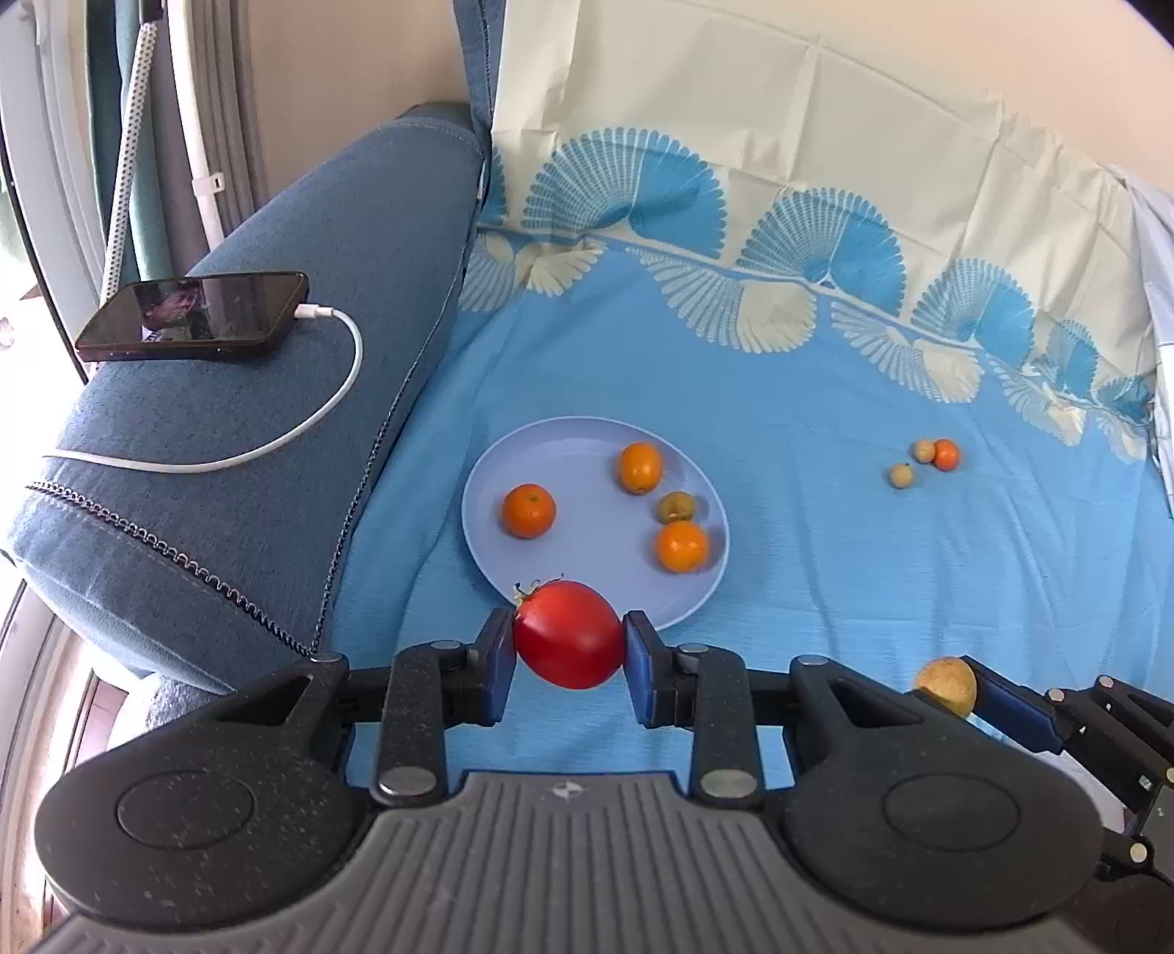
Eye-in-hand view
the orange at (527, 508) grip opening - 3.6 cm
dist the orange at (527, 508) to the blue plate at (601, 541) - 5.9 cm
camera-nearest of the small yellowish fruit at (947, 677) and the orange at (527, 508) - the small yellowish fruit
